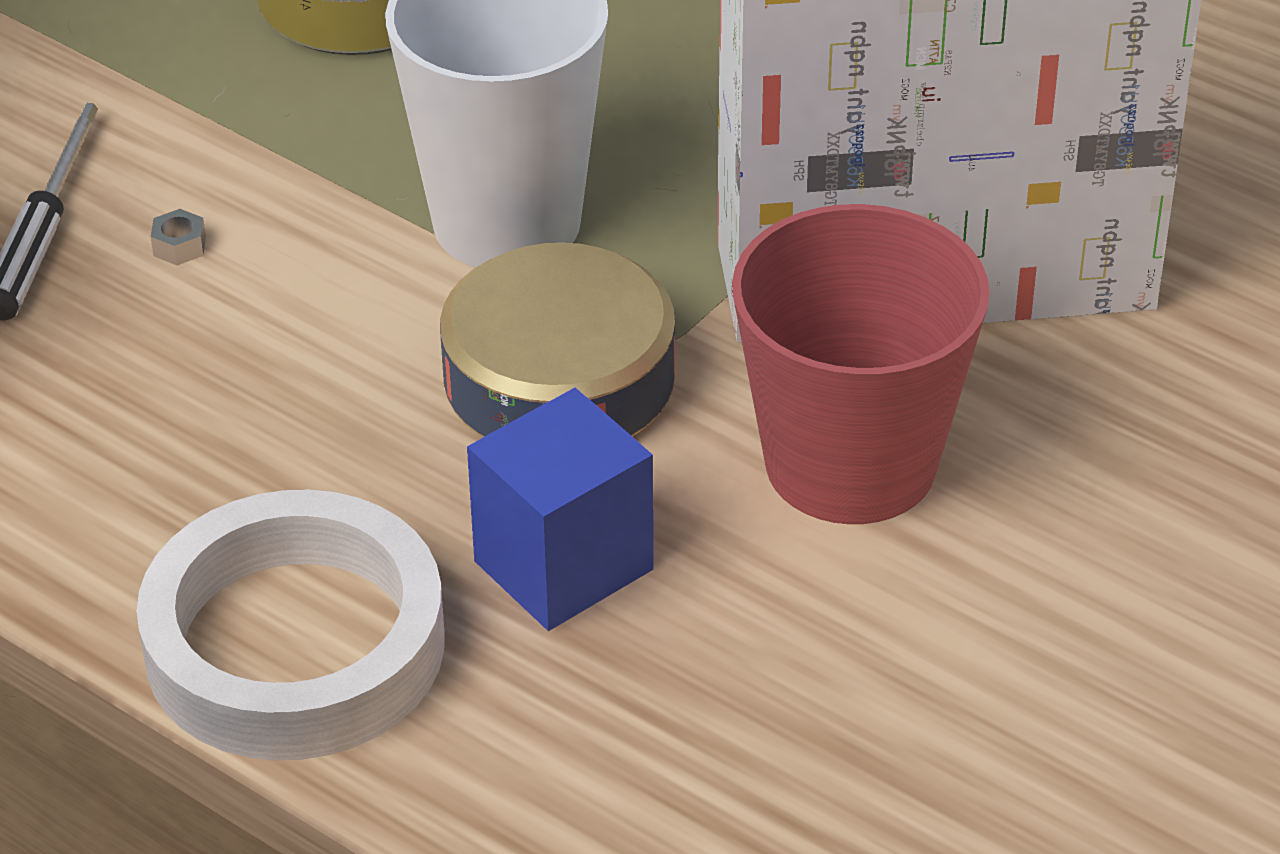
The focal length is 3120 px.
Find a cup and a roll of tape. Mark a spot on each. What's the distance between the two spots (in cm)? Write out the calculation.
Cup: pixel (857, 317), depth ≈ 111.5 cm
Roll of tape: pixel (306, 704), depth ≈ 100.7 cm
Offset across the image ≈ 22.6 cm
Depth offset = 111.5 − 100.7 = 10.8 cm
Distance = √(offset across the image² + depth offset²) = √(22.6² + 10.8²) = 25.0 cm
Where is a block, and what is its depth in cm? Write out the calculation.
Location: (561, 508)
Opposite edges: (512, 421), (613, 592)
Size in the image = √((613 − 512)² + (592 − 421)²) = 199 px
Physical size ≈ 7.0 cm
Depth = focal length × physical size / size in the image = 3120 × 7.0 / 199 = 109.7 cm
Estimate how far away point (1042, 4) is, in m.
1.070
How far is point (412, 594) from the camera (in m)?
1.042
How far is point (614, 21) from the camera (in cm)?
130.9
